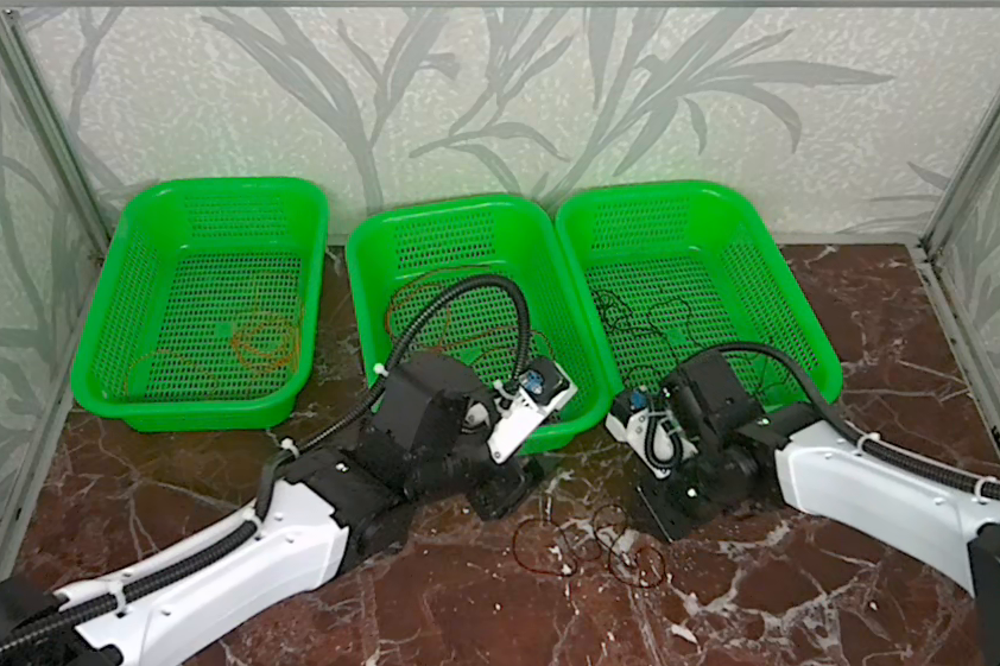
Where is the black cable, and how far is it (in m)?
(632, 314), 1.142 m
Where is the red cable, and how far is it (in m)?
(390, 311), 1.159 m
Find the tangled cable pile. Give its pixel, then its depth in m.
(588, 546), 0.950 m
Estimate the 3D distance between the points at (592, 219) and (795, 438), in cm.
57.6
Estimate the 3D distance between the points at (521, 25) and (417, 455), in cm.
60.2
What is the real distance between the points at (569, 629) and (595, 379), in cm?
26.7
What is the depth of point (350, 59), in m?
1.06
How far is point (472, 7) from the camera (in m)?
1.01
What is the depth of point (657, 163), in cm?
118.9
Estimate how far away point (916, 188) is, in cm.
122.0
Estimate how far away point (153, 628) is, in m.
0.47
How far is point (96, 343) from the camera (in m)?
1.01
